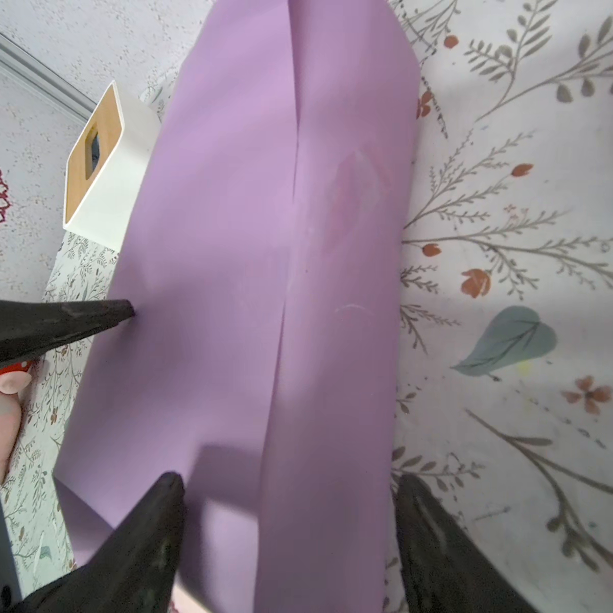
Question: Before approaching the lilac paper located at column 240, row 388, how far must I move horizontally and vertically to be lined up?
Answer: 0.014m left and 0.024m up should do it.

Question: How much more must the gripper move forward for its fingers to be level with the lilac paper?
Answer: Around 0.013m to go.

